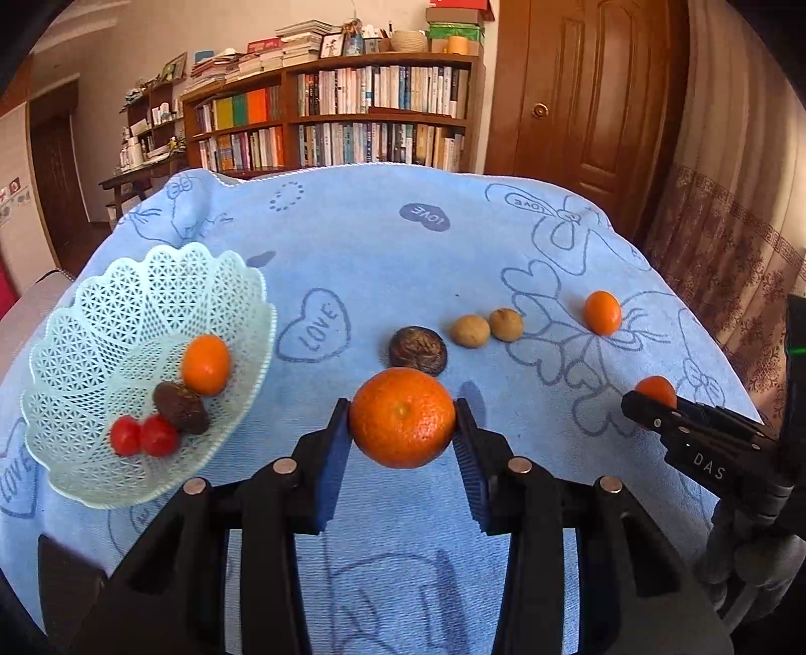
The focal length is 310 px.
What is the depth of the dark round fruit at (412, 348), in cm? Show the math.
True size ≈ 4.0 cm
Edge pixels: (388, 343), (447, 356)
Size in the image = sqrt((447 - 388)^2 + (356 - 343)^2) = 60 px
Depth = focal length * true size / size in the image = 310 * 4.0 / 60 = 20.7 cm
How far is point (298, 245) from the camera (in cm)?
31.8
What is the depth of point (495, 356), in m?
0.226
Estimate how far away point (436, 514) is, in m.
0.142
